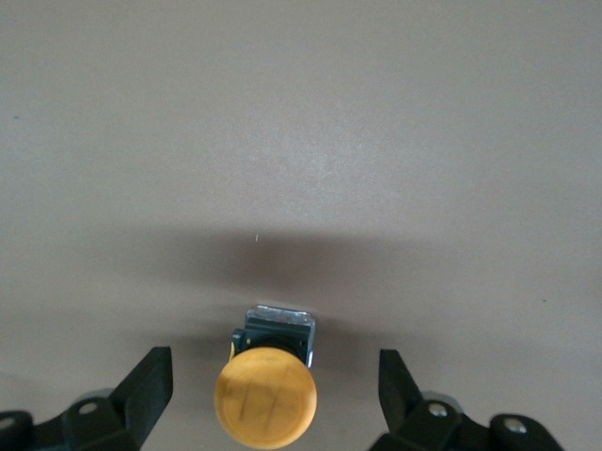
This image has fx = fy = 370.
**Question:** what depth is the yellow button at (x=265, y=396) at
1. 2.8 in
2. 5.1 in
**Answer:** 2

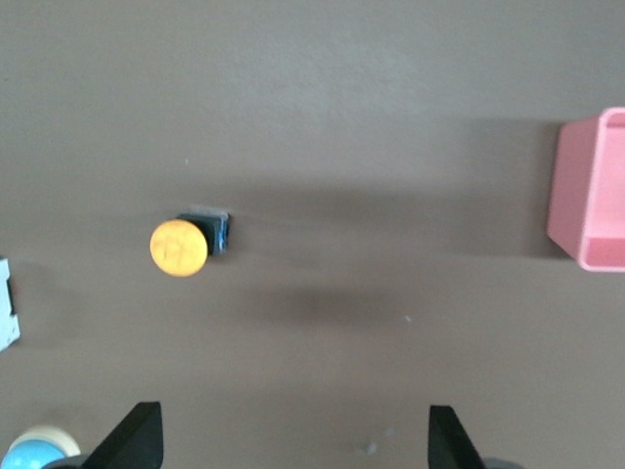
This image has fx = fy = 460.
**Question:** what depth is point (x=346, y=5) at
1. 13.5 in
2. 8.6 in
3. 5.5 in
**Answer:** 1

